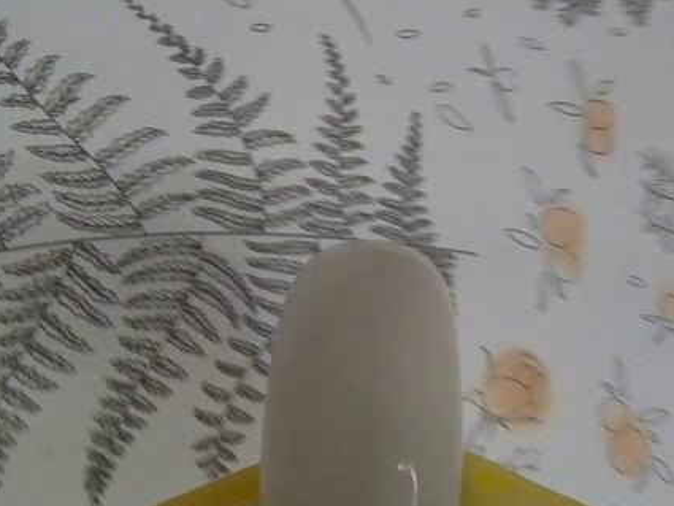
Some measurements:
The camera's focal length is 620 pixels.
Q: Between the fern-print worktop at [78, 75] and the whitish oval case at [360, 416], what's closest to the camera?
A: whitish oval case
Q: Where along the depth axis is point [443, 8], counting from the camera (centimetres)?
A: 16.0
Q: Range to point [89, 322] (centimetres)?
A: 11.9
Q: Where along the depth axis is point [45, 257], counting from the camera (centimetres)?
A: 11.8
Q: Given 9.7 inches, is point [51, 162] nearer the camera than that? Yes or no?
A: yes
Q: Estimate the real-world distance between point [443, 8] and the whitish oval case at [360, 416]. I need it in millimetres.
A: 131
